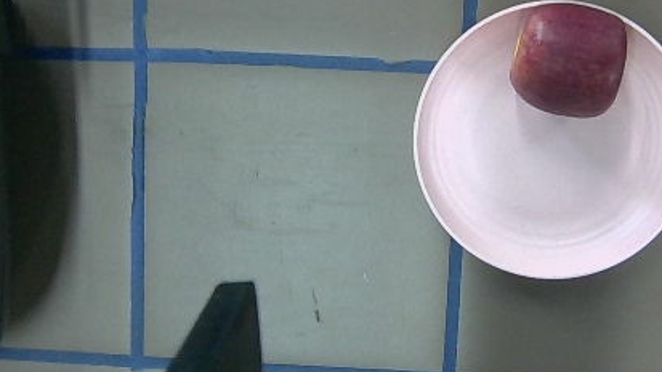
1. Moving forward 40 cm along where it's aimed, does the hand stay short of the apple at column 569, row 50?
no
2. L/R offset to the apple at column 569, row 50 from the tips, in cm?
7 cm to the right
